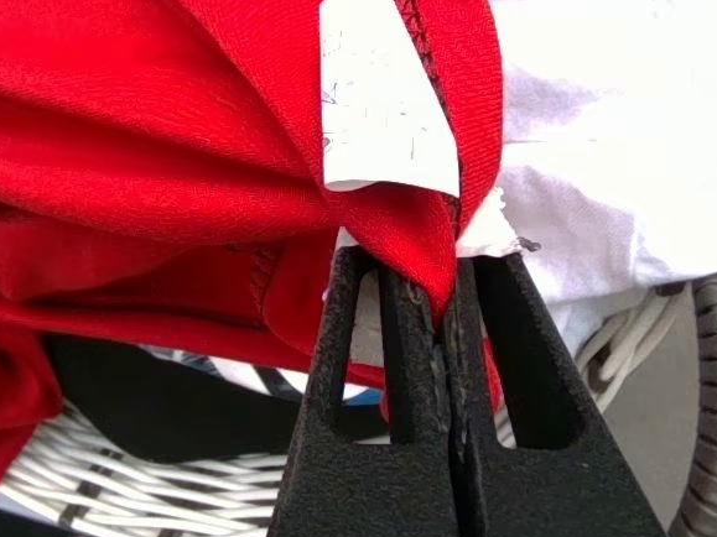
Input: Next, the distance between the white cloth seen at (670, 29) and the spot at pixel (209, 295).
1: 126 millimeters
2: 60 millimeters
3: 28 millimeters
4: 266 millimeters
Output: 1
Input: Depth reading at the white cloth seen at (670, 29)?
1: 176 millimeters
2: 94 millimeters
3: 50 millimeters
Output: 1
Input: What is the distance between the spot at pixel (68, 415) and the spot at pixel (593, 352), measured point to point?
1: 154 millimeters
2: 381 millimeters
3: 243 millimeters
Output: 3
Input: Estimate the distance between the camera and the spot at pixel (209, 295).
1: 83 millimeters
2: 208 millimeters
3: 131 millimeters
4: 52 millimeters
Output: 2
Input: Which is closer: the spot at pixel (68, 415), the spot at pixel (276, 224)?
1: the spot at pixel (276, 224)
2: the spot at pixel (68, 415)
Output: 1
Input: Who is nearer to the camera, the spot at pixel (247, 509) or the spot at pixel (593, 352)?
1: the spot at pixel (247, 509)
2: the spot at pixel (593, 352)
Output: 2
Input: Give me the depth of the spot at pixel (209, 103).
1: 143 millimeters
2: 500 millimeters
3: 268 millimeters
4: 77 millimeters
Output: 1
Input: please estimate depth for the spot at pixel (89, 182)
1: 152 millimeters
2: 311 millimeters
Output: 1
